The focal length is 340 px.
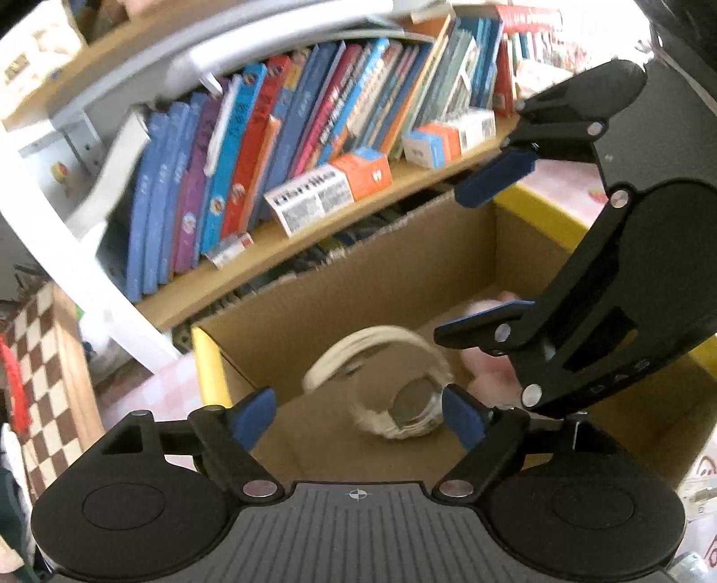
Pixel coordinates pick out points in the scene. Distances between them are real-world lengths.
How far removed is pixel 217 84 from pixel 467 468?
32.6 centimetres

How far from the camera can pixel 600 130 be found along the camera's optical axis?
90 millimetres

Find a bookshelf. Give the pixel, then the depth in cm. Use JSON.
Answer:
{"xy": [278, 242], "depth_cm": 36.4}

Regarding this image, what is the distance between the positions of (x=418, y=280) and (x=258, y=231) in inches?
9.00

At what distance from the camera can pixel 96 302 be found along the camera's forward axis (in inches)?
10.10

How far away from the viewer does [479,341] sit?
0.130 metres

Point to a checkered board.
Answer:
(35, 380)

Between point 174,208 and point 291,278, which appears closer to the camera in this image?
point 291,278

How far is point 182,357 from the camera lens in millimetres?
346

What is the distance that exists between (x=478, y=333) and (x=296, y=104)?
338 millimetres

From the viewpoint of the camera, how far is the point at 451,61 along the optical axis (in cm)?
36.7

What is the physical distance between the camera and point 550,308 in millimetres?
92

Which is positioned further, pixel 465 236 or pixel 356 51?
pixel 356 51

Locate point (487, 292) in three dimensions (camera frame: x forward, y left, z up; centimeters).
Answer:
(28.5, -11.4, 1.5)

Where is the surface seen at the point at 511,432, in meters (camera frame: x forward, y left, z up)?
(0.080, -0.041, -0.033)

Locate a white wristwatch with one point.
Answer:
(394, 386)

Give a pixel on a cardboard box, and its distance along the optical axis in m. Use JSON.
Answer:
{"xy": [358, 277], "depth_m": 0.221}

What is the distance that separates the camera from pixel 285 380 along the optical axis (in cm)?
25.2

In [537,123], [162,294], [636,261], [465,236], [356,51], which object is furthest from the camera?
[162,294]

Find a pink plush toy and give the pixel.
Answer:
[488,363]

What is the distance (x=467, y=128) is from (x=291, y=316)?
353mm

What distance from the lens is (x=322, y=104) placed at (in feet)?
1.110
